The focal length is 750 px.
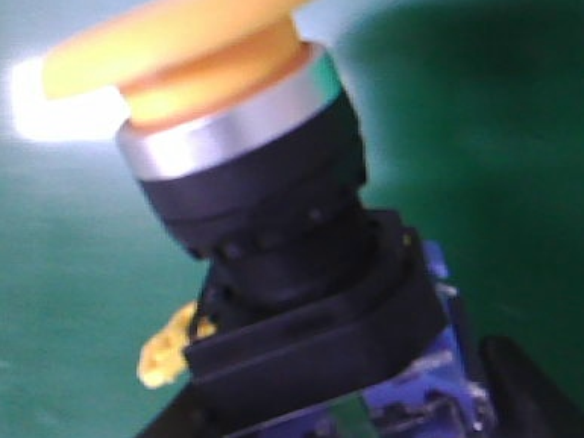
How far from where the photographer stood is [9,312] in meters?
0.205

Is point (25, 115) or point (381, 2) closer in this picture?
point (381, 2)

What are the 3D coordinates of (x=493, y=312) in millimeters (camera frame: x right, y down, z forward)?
(48, 23, 177)

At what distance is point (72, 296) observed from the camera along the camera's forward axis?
0.200 metres

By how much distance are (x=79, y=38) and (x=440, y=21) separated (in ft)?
0.337

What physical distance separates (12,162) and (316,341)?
135mm

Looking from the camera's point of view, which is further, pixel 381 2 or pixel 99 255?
pixel 99 255

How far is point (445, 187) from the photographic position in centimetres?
17.3

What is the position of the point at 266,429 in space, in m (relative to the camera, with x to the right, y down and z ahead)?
(-0.003, 0.027, 0.097)

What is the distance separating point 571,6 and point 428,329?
10.4 centimetres

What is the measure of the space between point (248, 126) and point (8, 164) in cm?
13.3

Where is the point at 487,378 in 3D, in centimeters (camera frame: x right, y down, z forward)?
(2.6, 2.1, 9.9)

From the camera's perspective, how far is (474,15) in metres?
0.164

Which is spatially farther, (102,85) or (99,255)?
(99,255)

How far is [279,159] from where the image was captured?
0.270 ft

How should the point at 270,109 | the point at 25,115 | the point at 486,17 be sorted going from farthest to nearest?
the point at 25,115 → the point at 486,17 → the point at 270,109

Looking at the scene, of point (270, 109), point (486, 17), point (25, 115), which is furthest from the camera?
point (25, 115)

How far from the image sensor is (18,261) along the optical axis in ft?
0.659

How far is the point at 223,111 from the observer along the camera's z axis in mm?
80

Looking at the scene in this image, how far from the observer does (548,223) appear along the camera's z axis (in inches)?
6.68

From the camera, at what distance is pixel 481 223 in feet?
0.568

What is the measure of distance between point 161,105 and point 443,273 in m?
0.044
